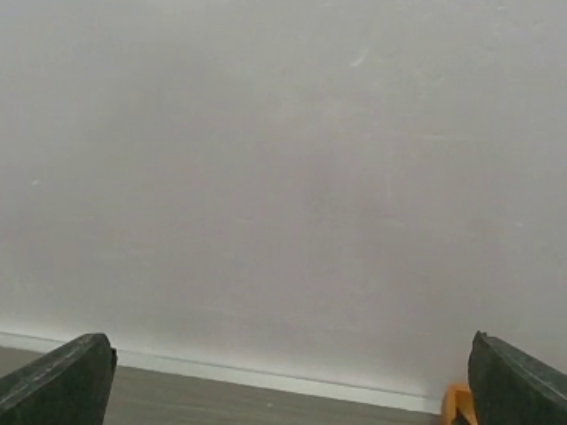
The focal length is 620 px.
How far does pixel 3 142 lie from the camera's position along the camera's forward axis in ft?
1.75

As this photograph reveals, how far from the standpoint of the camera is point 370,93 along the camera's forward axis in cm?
44.1

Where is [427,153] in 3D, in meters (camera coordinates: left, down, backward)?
(-0.107, -0.043, -0.464)

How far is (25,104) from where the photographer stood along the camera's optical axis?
504 millimetres

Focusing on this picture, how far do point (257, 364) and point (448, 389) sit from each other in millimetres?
209

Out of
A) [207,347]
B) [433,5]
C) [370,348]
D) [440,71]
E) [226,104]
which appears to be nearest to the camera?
[433,5]

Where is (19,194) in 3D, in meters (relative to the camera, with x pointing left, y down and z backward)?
(0.240, -0.016, -0.572)

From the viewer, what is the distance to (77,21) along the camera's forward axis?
1.468 ft

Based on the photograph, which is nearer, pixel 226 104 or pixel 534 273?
pixel 226 104

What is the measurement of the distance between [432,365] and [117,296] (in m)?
0.34

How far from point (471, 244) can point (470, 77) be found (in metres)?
0.15

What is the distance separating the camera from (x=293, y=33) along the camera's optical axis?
16.69 inches

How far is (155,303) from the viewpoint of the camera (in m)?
0.64

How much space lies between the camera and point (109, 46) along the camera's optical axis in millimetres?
456

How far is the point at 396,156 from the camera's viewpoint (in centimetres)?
47.1

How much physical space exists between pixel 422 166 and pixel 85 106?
0.867 ft

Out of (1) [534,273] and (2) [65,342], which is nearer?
(1) [534,273]

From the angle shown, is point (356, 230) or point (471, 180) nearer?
point (471, 180)

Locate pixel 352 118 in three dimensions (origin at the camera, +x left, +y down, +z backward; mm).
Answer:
(-50, -67, -457)

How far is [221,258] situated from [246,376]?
17.4 cm

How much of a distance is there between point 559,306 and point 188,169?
34.6 cm

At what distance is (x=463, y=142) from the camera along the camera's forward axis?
452mm

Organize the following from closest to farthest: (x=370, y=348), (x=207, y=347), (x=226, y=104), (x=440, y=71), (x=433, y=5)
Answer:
(x=433, y=5)
(x=440, y=71)
(x=226, y=104)
(x=370, y=348)
(x=207, y=347)
